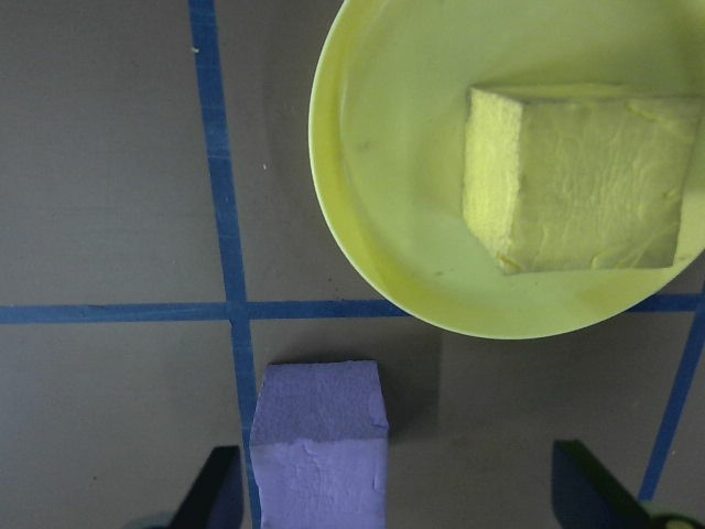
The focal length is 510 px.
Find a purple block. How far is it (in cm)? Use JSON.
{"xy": [320, 427], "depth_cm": 22.0}
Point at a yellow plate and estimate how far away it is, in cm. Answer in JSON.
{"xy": [400, 63], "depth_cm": 20.4}
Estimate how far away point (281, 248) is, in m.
0.24
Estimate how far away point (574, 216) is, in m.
0.17
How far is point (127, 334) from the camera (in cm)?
25.4
